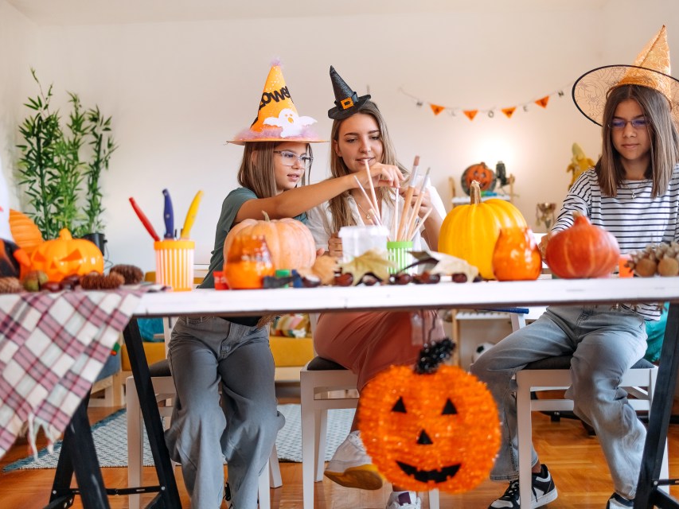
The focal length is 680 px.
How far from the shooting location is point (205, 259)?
251 centimetres

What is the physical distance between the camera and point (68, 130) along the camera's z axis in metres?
5.39

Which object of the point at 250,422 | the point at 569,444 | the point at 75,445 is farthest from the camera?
the point at 569,444

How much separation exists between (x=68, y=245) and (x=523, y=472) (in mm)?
1316

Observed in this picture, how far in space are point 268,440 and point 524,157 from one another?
4002mm

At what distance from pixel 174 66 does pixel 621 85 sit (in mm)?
4134

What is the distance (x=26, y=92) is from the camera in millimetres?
5166

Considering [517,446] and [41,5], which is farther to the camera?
[41,5]

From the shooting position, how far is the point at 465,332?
204 inches

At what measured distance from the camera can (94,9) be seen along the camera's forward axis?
510 cm

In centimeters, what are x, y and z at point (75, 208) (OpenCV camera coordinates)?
(-194, -34, 505)

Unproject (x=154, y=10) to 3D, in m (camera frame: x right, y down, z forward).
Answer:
(-1.39, -1.83, 5.15)

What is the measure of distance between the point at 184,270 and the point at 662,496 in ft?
3.73

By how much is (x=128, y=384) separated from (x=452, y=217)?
1.15 m

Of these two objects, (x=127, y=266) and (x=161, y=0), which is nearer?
(x=127, y=266)

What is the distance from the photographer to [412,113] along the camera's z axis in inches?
206

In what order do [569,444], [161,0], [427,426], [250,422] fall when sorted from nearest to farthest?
[427,426]
[250,422]
[569,444]
[161,0]

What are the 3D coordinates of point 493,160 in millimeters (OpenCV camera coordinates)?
(1184, -723, 5187)

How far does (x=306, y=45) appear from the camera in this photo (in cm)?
528

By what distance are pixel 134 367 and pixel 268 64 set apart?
4231 mm

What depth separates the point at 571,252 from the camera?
111 cm

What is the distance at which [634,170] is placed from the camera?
1964mm

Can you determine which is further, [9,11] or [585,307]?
[9,11]
